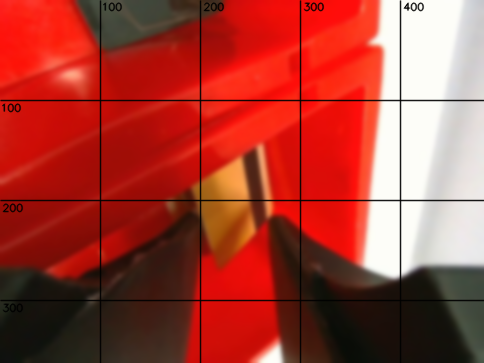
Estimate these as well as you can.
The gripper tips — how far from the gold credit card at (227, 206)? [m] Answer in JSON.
{"value_m": 0.013}

